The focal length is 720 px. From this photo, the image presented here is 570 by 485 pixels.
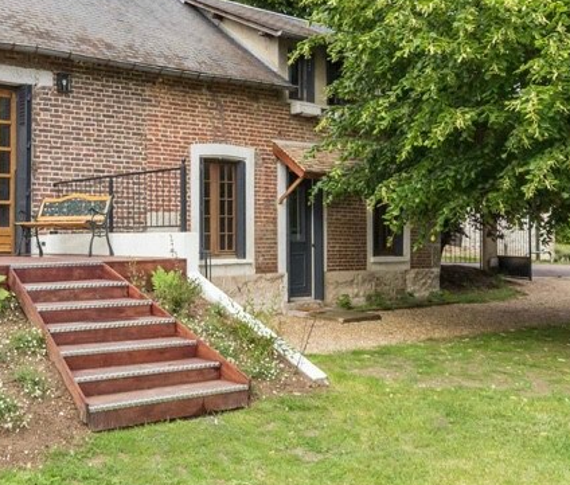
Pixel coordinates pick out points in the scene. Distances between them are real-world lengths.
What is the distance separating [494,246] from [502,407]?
14975mm

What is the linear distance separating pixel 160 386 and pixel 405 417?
6.69ft

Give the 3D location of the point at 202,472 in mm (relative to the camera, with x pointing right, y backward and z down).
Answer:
(-520, -4665, 1456)

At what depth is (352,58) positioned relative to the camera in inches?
419

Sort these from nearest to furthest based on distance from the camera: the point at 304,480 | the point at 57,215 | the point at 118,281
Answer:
the point at 304,480
the point at 118,281
the point at 57,215

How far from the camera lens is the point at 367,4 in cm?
967

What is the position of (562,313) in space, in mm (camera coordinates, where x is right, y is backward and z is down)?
(5306, -13553, 1364)

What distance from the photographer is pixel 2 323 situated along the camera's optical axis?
6646mm

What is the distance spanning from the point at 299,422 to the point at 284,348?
1506 mm

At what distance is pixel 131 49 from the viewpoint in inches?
442

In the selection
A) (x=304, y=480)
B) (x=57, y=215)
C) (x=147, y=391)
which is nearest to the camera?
(x=304, y=480)

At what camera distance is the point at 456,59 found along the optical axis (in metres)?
8.16

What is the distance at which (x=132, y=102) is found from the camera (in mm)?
11161

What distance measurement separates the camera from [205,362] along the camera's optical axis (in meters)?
6.41

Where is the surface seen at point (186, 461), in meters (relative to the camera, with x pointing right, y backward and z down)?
(-0.64, -4.84, 1.44)

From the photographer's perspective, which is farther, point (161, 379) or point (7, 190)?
point (7, 190)

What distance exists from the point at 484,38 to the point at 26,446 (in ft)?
20.0

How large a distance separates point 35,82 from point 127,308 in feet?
15.4

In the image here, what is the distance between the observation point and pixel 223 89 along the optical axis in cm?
1212

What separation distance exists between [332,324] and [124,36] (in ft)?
18.6

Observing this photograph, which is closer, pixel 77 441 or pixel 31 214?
pixel 77 441

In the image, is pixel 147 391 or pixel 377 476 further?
pixel 147 391

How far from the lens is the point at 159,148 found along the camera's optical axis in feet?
37.6
